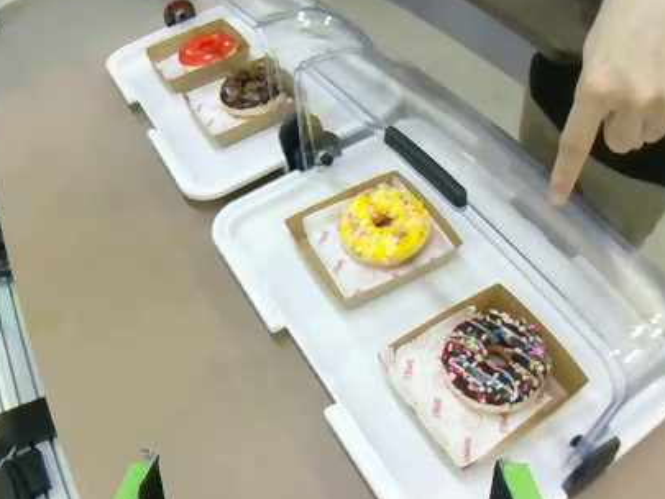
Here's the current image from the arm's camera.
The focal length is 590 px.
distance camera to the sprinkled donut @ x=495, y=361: 50.8 centimeters
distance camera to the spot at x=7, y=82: 276.4 centimeters
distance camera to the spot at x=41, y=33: 308.7 centimeters
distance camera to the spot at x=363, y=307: 58.5 centimeters
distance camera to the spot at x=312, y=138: 65.9 centimeters
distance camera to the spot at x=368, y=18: 269.1 centimeters
